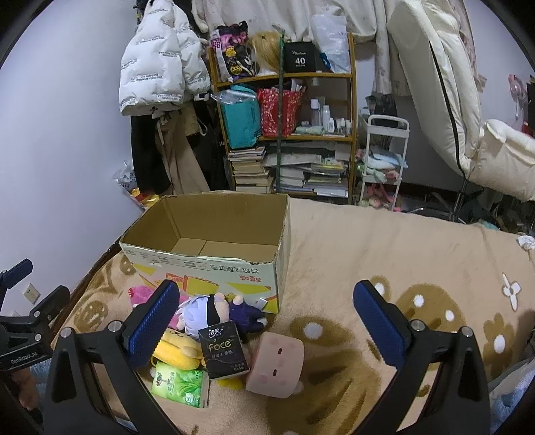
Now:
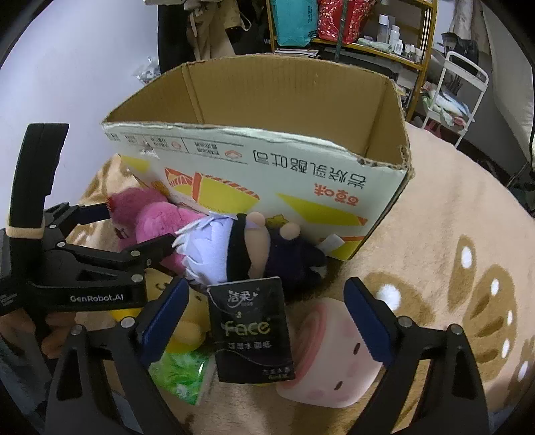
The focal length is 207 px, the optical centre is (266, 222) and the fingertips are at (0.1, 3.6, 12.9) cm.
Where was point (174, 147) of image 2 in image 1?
[173, 263]
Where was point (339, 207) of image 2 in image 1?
[254, 284]
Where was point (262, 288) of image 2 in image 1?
[225, 326]
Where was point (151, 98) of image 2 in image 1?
[146, 224]
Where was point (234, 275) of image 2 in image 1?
[212, 326]
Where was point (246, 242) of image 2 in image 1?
[216, 308]
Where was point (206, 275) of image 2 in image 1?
[197, 327]
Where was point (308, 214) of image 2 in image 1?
[243, 290]
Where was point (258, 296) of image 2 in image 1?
[223, 329]
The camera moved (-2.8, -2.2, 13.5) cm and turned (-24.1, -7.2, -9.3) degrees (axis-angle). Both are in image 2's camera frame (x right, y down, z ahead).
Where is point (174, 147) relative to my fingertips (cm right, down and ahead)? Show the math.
Same point in image 1: (173, 263)
Lens distortion: too large to triangulate
Depth ≈ 12.2 cm
Right of the camera ≈ -6.2 cm
Down from the camera ≈ -5.0 cm
From the fingertips = (right, down, depth) - fingertips = (-6.2, -5.0, 12.2) - (0.1, 3.6, 12.9) = (-6.3, -8.6, -0.7) cm
Between the fingers? no
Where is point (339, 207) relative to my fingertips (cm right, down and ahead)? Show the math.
Same point in image 1: (254, 284)
Lens distortion: too large to triangulate
Depth ≈ 11.1 cm
Right of the camera ≈ 4.1 cm
Down from the camera ≈ -0.8 cm
From the fingertips = (right, down, depth) - fingertips = (4.1, -0.8, 11.1) - (0.1, 3.6, 12.9) = (4.0, -4.4, -1.8) cm
Between the fingers? no
